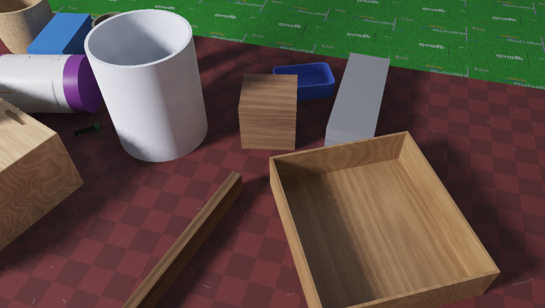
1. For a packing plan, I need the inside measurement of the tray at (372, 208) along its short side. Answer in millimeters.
125
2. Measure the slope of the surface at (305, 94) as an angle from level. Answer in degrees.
90
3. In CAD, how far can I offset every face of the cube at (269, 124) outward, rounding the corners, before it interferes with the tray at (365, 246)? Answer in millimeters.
35
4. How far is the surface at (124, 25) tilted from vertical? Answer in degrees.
0
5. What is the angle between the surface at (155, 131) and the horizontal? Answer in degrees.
90
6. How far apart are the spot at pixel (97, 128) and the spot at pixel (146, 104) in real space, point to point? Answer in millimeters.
107
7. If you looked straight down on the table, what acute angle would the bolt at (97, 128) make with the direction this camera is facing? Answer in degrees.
63
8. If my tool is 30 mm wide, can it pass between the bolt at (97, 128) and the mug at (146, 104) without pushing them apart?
No.
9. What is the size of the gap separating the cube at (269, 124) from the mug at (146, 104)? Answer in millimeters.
38
